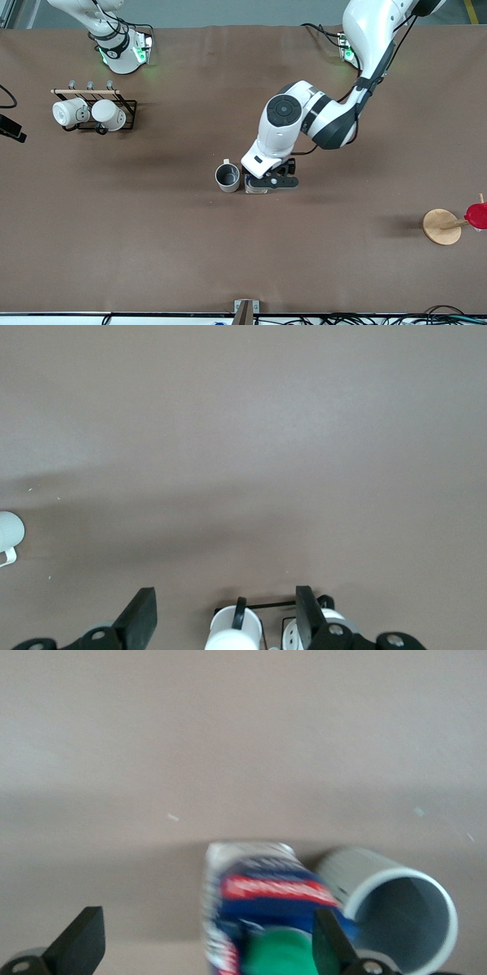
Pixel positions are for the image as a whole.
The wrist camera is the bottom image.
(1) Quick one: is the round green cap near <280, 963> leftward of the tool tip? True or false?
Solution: false
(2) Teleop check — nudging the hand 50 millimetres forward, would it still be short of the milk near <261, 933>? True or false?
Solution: false
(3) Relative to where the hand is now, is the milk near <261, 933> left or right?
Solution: Easy: right.
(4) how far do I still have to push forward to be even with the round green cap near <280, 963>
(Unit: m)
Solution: Approximately 0.021 metres.
